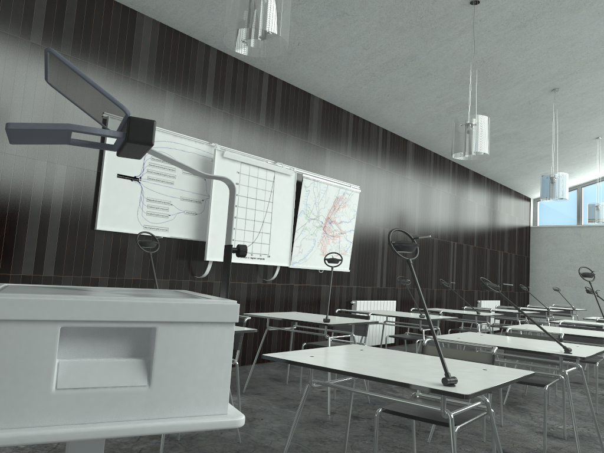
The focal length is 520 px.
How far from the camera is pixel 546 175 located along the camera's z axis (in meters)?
7.29

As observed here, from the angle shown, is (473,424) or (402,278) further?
(402,278)

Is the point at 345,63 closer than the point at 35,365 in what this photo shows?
No

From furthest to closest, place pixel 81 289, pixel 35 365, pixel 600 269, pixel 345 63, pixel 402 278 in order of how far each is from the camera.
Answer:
pixel 600 269, pixel 402 278, pixel 345 63, pixel 81 289, pixel 35 365

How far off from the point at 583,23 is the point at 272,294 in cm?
477

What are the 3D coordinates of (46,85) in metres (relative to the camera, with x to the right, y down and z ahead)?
(-1.98, -1.09, 4.05)

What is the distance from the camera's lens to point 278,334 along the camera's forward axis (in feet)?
19.7

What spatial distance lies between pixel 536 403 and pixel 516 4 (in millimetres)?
4025

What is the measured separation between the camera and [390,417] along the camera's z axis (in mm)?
3834

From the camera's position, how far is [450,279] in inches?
373

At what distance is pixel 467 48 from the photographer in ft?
20.3

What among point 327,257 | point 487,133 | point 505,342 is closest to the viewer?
point 505,342

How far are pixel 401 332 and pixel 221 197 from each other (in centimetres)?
431

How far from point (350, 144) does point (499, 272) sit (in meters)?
5.96

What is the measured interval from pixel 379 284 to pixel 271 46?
5123 mm

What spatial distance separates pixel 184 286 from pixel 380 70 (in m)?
3.47

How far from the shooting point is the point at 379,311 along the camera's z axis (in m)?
5.62

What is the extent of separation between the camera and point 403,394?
4.62 meters

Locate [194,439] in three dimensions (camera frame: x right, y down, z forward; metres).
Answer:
(-0.64, 1.27, 3.11)

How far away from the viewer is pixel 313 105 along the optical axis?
259 inches

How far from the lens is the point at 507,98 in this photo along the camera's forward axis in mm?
7594

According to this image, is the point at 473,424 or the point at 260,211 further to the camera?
the point at 260,211

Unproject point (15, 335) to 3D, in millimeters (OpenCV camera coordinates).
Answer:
(-556, 212, 1015)
